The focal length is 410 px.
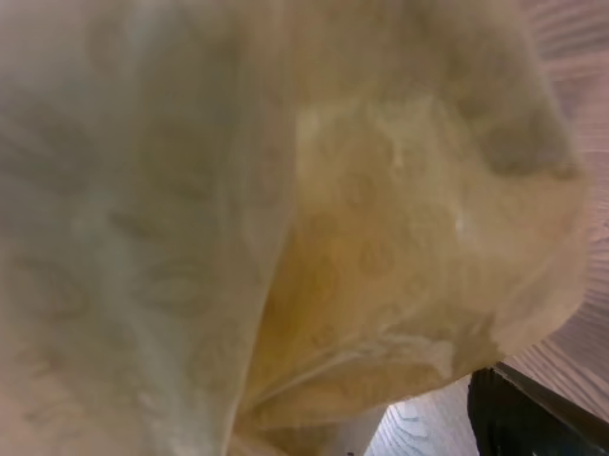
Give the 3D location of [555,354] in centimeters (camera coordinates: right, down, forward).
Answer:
(22.9, 11.6, 38.4)

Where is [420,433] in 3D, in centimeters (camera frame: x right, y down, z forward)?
(12.8, 22.9, 46.1)

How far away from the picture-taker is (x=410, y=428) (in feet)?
1.569

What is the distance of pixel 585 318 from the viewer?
0.379m

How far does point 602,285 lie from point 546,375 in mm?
98

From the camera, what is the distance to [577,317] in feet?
1.273

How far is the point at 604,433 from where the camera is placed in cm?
6.3

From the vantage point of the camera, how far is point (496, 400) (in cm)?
8.3

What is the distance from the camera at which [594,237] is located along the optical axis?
424 mm

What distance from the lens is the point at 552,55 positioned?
2.196 ft

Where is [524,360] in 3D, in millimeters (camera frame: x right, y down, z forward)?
(214, 129, 407)

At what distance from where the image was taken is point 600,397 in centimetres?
33.0

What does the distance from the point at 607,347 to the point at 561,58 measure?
0.509 m

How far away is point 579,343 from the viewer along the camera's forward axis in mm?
369
